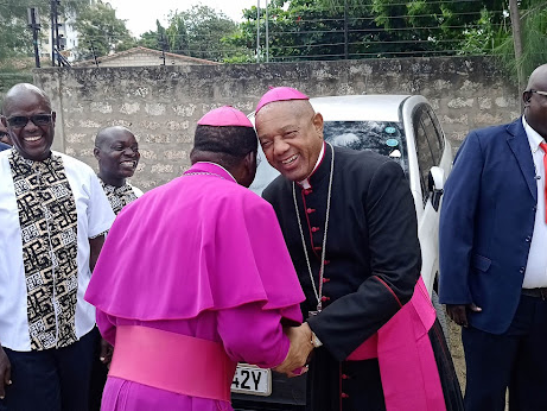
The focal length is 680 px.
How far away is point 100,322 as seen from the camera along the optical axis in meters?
2.30

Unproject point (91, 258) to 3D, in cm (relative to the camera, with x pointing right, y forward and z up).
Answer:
(-83, 315, -24)

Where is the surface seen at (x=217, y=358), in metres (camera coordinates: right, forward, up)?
(-0.17, 2.05, -0.46)

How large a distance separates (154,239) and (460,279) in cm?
161

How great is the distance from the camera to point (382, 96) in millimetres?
5858

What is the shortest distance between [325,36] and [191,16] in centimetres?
5030

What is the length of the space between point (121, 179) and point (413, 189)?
1.97m

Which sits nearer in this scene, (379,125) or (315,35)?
(379,125)

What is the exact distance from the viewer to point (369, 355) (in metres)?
2.52

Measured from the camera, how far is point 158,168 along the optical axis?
9.29m

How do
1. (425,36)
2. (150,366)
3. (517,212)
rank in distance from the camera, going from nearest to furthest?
(150,366) < (517,212) < (425,36)

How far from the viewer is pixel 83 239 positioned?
303 cm

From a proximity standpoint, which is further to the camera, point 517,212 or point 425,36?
point 425,36

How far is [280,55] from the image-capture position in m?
11.5

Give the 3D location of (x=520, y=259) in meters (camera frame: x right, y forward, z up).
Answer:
(1.09, 2.98, -0.24)

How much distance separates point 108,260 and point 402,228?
39.3 inches

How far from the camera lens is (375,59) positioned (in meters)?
8.55

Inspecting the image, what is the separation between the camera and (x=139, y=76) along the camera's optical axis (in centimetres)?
916

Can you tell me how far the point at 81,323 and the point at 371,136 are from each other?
108 inches

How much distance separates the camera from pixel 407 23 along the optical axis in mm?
11552

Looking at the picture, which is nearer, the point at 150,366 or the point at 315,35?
the point at 150,366

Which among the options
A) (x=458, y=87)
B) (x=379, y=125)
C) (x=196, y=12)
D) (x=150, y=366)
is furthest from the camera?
(x=196, y=12)

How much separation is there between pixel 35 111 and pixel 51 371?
1109mm
